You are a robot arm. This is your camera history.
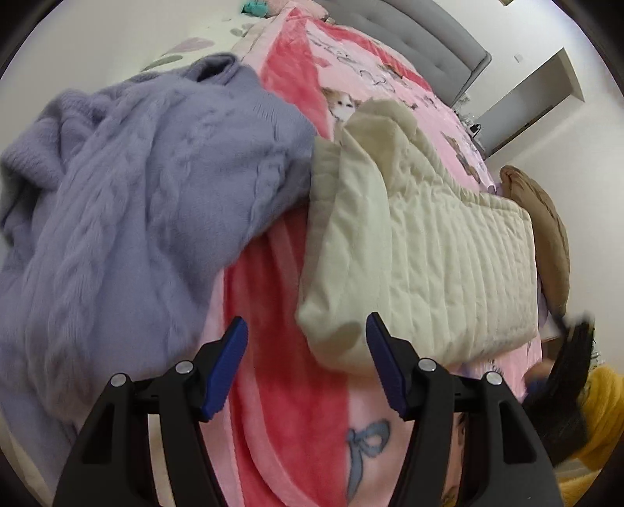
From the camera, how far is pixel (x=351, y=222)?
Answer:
13.6 centimetres
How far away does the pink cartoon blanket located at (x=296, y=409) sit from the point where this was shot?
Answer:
16.4 centimetres
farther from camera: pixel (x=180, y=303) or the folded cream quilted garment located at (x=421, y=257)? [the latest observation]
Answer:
The folded cream quilted garment located at (x=421, y=257)
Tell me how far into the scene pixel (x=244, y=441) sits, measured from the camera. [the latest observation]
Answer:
12.8 centimetres
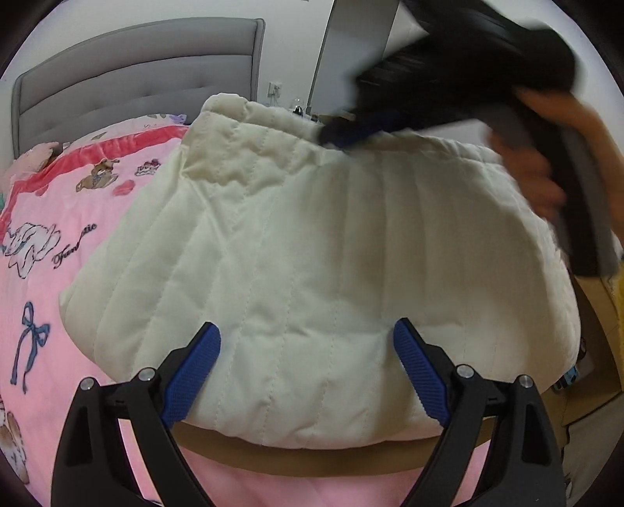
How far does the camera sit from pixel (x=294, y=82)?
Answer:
131.9 centimetres
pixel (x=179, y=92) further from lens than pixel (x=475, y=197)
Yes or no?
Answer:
Yes
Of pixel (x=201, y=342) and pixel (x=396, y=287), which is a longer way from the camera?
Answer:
Pixel (x=396, y=287)
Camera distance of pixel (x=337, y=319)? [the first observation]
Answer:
12.0 centimetres
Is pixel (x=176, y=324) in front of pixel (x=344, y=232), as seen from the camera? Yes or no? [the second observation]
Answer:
Yes
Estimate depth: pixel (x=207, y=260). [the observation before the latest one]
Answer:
13.7 centimetres
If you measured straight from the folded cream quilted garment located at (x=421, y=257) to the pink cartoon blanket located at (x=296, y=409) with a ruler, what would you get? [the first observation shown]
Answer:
16.0 centimetres
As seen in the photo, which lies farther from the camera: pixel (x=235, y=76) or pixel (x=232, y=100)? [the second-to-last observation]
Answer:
Pixel (x=235, y=76)
